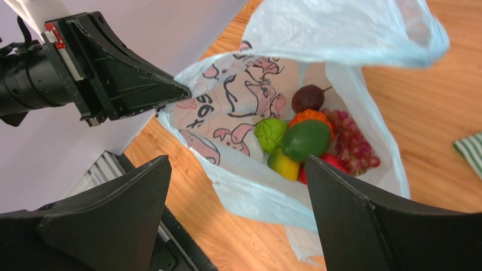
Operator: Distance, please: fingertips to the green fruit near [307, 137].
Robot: 23.2 cm.
